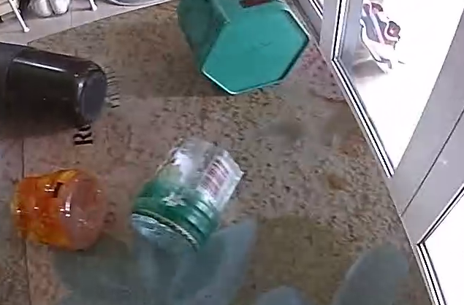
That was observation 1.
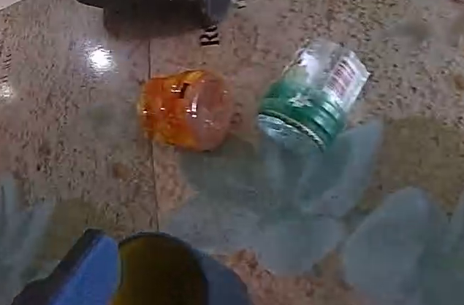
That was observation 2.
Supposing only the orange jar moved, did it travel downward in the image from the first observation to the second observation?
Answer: no
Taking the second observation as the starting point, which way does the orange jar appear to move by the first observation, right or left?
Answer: left
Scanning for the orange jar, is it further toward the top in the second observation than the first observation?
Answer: yes
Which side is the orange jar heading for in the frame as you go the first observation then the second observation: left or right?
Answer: right
